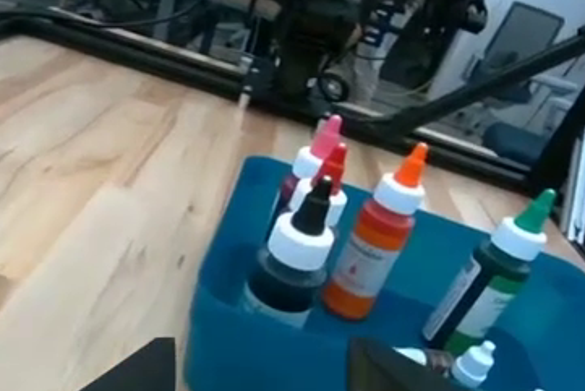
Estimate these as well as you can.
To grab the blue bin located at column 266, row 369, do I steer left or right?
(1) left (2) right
(2) right

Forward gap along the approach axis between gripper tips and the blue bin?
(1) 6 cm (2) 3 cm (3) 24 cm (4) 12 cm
(4) 12 cm

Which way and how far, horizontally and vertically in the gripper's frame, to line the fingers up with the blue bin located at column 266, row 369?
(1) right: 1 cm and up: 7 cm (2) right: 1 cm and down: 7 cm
(2) right: 1 cm and down: 7 cm

